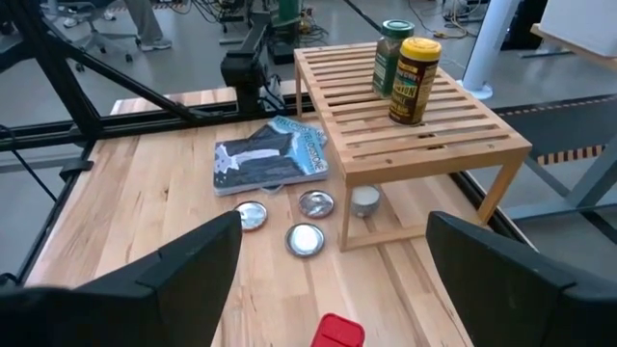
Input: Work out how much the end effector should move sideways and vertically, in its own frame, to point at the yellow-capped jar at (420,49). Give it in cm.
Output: 12.6 cm to the right / 6.3 cm up.
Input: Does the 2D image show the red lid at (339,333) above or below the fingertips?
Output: Below.
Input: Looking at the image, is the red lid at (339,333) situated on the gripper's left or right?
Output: Right.
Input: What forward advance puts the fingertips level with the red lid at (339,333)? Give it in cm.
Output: 14.4 cm.
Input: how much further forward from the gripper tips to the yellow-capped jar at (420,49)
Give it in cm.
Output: 30.7 cm.
